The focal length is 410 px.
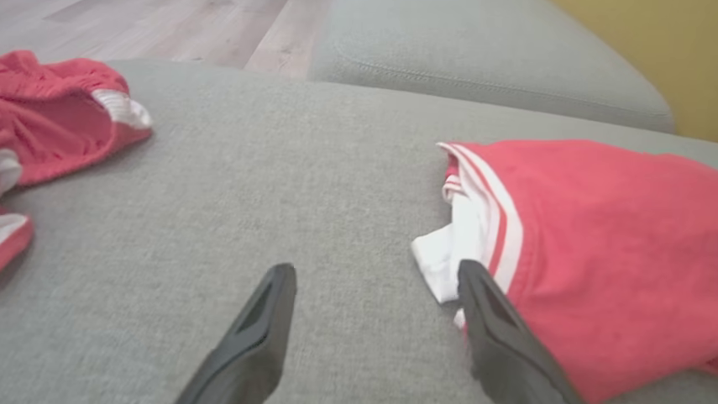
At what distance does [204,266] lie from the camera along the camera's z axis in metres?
0.193

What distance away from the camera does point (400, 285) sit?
0.195 metres

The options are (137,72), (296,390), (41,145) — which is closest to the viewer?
(296,390)

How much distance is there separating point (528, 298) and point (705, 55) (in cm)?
71.0

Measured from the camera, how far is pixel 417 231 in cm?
22.6

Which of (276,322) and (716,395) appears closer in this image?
(276,322)

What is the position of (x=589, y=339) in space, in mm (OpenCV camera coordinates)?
(90, 54, 153)

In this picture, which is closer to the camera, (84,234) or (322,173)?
(84,234)

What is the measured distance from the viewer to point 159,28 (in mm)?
1498

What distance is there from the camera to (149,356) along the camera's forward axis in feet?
0.515

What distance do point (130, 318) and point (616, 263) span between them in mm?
207

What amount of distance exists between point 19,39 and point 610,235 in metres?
1.671

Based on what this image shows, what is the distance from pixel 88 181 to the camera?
23.5cm

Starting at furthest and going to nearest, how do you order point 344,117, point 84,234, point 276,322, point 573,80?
point 573,80 → point 344,117 → point 84,234 → point 276,322

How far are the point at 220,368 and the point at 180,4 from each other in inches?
78.31

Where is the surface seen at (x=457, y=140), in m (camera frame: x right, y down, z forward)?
(0.076, -0.047, 0.318)

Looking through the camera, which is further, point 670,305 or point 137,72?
point 137,72

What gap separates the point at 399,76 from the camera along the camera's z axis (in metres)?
0.562

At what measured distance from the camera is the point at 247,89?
360mm

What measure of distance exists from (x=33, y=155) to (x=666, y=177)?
348mm

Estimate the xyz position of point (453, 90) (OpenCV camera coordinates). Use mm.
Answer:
(129, -151, 566)

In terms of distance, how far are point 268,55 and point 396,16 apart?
2.875ft

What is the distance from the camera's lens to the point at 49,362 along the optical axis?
0.499ft
